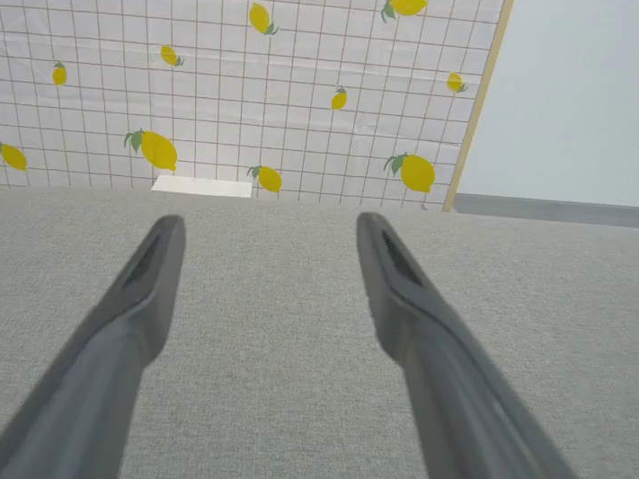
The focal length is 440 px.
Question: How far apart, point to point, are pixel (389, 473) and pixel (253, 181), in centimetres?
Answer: I get 80.7 cm.

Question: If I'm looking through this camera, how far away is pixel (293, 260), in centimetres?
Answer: The depth is 37.4 cm.

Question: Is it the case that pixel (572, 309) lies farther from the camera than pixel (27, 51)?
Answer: No

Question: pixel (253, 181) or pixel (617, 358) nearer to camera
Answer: Pixel (617, 358) is the nearer one.

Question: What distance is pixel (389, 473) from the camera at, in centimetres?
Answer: That's 23.7 cm.

